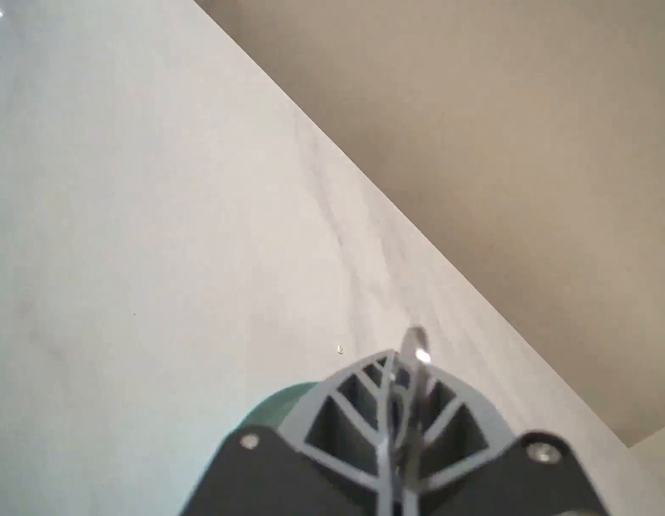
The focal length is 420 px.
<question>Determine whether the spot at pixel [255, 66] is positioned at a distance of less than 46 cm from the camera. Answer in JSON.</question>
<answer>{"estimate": false}</answer>
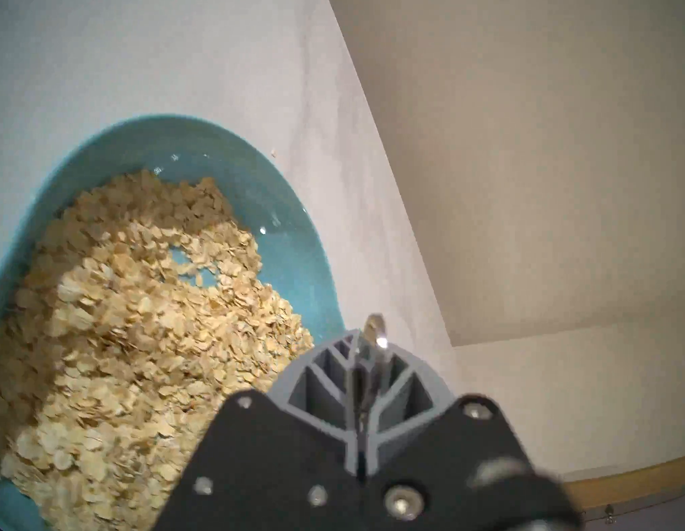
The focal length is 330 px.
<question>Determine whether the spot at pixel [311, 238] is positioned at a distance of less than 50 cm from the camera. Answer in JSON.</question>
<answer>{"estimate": true}</answer>
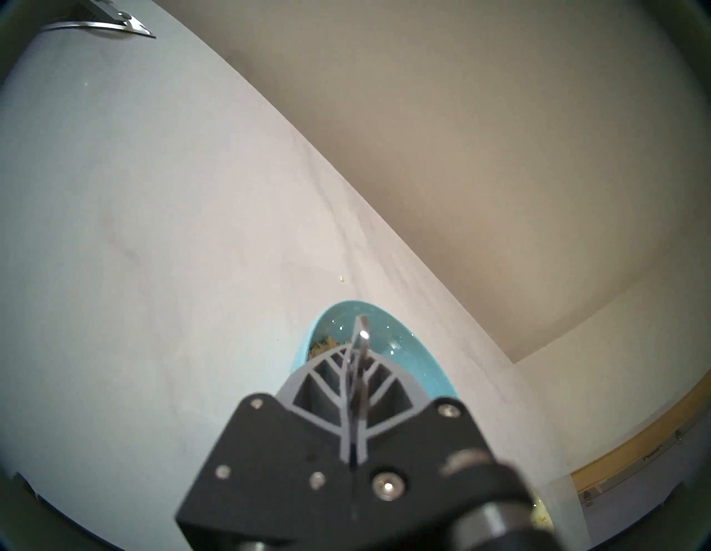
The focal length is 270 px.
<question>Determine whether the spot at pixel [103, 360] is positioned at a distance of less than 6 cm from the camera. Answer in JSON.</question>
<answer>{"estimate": false}</answer>
